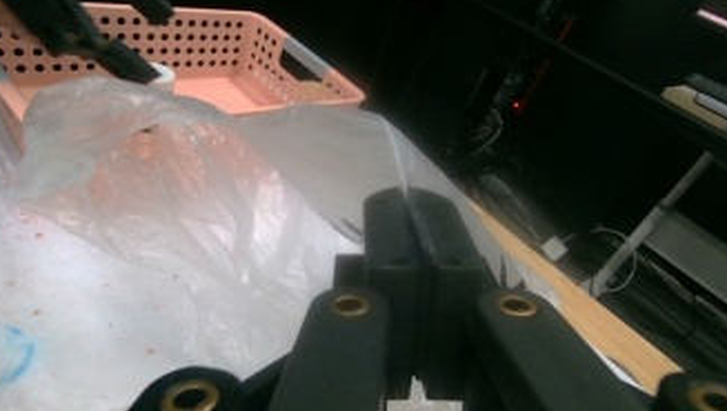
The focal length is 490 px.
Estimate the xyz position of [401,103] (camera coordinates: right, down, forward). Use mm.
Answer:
(119, -323, 1534)

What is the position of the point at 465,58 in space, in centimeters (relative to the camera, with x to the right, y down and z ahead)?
(32.6, -46.7, 154.5)

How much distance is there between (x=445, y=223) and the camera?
0.095 metres

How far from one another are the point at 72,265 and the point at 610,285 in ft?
5.486

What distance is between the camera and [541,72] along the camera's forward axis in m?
1.920

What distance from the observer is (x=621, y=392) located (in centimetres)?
5.5

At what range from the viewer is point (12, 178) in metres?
0.368

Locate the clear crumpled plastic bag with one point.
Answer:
[172, 172]

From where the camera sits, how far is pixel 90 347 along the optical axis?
0.284 meters

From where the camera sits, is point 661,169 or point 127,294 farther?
point 661,169

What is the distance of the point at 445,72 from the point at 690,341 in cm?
122.1

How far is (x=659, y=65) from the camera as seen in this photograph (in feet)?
5.343

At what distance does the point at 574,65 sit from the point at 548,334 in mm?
1135

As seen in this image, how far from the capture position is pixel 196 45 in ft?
1.807

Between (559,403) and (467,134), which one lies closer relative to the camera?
(559,403)

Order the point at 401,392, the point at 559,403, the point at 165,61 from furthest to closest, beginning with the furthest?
1. the point at 165,61
2. the point at 401,392
3. the point at 559,403

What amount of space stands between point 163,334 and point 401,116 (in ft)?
4.372

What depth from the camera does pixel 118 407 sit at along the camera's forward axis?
0.262 m
